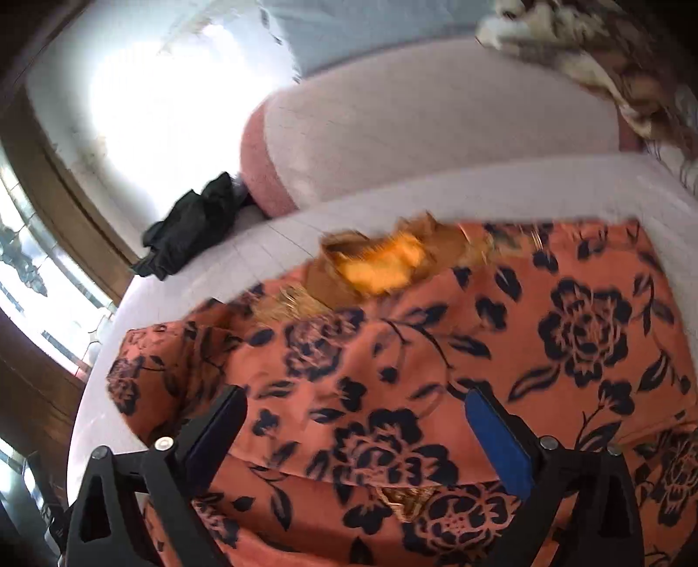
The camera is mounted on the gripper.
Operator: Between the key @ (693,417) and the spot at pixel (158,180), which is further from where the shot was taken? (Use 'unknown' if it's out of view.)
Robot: unknown
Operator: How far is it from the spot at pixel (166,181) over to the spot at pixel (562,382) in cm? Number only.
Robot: 110.4
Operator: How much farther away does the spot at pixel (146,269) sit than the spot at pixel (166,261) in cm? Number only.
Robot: 11.5
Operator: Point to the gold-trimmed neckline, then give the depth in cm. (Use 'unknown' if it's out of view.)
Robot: (384,262), 23.1 cm
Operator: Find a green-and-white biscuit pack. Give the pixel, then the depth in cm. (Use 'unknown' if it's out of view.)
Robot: unknown
